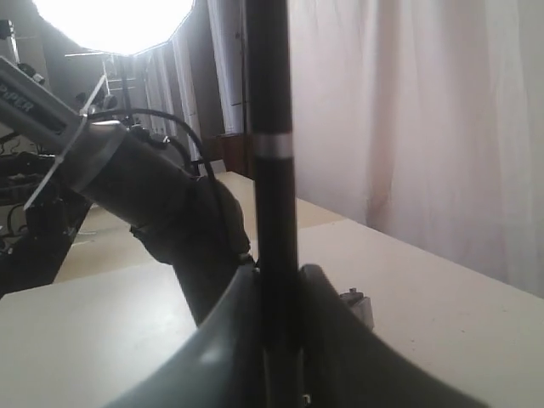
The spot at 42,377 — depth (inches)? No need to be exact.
20
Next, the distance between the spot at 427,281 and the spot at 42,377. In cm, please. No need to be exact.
54
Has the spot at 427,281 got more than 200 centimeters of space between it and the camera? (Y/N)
N.
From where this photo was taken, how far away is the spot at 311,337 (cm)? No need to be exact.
9
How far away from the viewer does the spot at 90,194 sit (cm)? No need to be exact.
31
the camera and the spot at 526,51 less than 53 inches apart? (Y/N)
Y.
